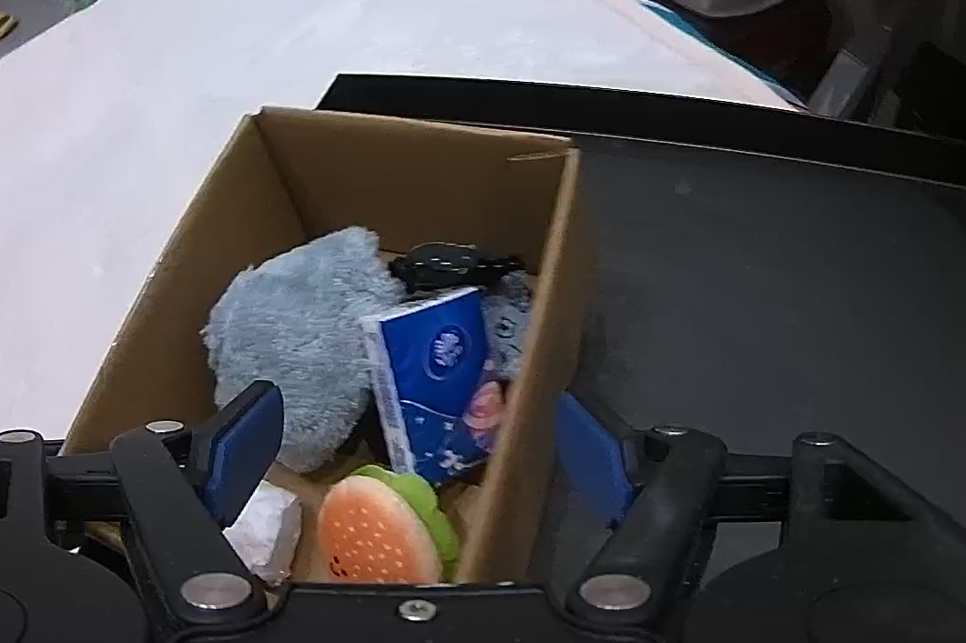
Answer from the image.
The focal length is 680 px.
Q: How do I get the small cardboard box @ column 296, row 176 to the location of the blue tissue pack @ column 427, row 353? Answer in camera directions: left/right, up/down, forward/back. Round it.
A: Right: 6 cm; down: 7 cm; back: 8 cm
Q: Based on the photo, is the blue tissue pack narrow enough to grip with fingers that open to 8 cm? (Y/N)
A: Y
